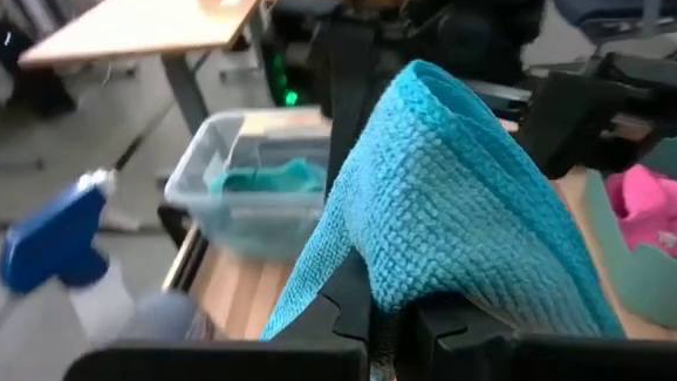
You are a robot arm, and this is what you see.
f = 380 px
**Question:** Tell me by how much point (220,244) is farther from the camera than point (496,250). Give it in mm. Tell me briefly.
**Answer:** Relative to point (496,250), point (220,244) is further back by 451 mm.

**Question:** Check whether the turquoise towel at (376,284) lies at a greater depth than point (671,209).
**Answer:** No.

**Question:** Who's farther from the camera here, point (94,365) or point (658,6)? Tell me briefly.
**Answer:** As for point (94,365) and point (658,6), the farther away is point (658,6).

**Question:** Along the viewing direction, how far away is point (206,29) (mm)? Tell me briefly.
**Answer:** The distance from the camera to point (206,29) is 1311 mm.

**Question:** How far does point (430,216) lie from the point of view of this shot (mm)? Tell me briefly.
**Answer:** The z-distance from the camera to point (430,216) is 78 mm.

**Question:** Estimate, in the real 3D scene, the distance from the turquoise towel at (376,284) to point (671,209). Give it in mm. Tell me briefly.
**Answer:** Going straight from the turquoise towel at (376,284) to point (671,209) covers 546 mm.

